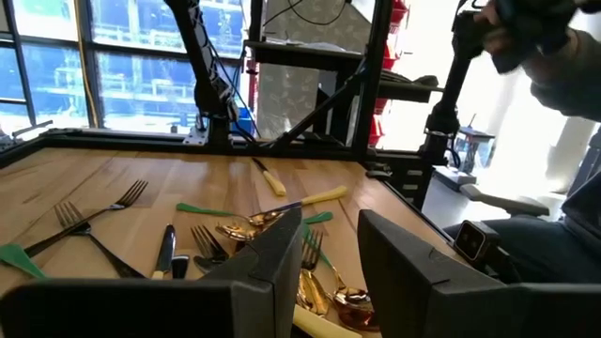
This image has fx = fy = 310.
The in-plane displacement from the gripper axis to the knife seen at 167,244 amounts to 0.19m to the left and 0.17m down.
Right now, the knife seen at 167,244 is 0.34m from the gripper tips.
